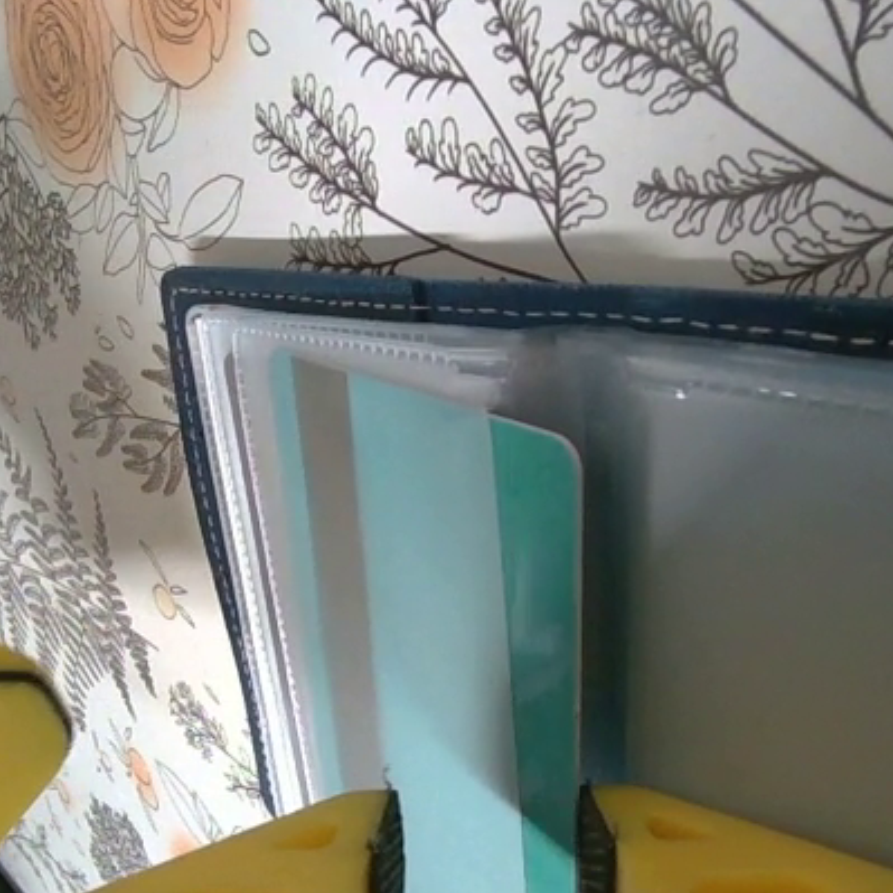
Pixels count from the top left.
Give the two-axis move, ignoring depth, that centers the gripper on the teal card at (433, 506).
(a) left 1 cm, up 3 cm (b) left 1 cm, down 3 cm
a
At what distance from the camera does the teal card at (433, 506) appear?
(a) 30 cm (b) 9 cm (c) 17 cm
b
